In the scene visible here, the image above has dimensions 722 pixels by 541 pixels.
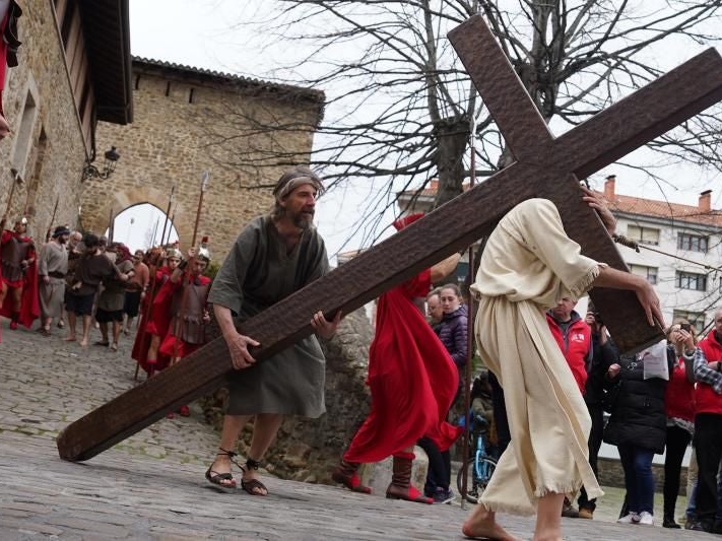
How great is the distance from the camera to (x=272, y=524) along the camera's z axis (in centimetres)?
292

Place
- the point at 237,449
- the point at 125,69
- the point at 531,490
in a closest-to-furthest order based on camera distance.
the point at 531,490, the point at 237,449, the point at 125,69

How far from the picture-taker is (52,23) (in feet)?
48.3

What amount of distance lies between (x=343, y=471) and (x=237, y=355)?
2.55m

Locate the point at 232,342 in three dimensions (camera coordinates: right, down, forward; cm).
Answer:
(-60, 33, 370)

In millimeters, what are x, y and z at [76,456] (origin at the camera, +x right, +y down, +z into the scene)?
(-1477, 966, 4132)

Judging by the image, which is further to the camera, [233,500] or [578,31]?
[578,31]

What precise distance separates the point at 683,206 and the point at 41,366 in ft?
167

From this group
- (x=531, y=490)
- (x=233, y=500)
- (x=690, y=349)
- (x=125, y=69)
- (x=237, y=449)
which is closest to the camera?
(x=531, y=490)

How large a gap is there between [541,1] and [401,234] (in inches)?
346

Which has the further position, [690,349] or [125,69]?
[125,69]

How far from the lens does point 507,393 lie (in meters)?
3.03

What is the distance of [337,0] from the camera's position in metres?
11.7

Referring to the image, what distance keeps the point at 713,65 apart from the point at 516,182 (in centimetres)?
84

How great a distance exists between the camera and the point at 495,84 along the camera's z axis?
342cm

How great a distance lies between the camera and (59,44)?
52.0 feet

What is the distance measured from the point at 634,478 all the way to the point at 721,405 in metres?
0.91

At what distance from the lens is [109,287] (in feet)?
44.3

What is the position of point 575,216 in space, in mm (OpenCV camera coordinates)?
(845, -212, 3182)

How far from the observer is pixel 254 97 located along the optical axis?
12.2 metres

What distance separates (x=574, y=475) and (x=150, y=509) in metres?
1.51

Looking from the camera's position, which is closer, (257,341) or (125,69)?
(257,341)

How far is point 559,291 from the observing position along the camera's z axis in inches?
122
